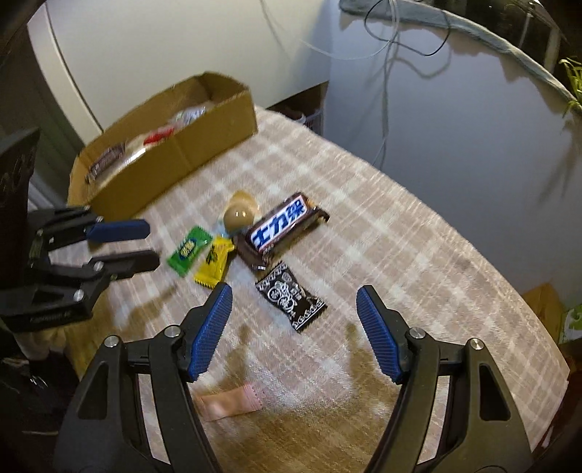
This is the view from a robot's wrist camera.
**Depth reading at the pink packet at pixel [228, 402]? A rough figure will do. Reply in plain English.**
The depth is 13 cm.

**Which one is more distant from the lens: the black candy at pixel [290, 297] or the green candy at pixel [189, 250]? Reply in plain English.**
The farther one is the green candy.

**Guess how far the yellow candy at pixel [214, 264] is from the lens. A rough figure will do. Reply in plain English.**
Maybe 17 cm.

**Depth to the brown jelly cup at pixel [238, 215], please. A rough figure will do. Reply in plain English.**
Roughly 19 cm from the viewpoint.

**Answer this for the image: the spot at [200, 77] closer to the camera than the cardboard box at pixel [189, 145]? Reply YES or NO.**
NO.

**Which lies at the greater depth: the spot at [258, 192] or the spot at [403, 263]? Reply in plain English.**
Probably the spot at [258, 192].

